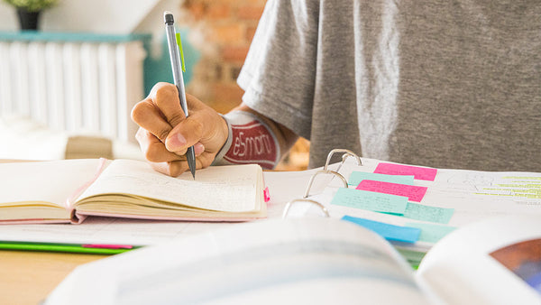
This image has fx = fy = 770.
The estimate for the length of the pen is 14.9 cm.
